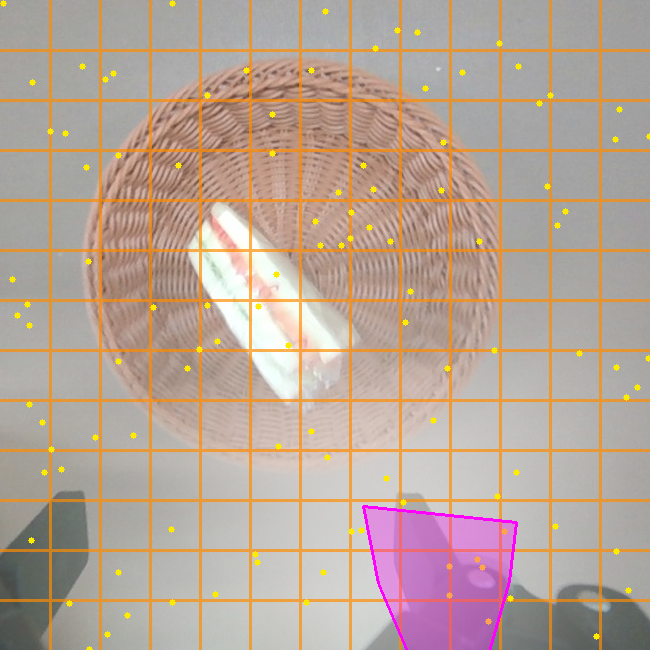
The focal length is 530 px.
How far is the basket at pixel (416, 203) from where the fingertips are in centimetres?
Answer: 28.9 cm.
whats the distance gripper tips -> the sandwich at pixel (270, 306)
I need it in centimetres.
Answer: 17.2 cm.
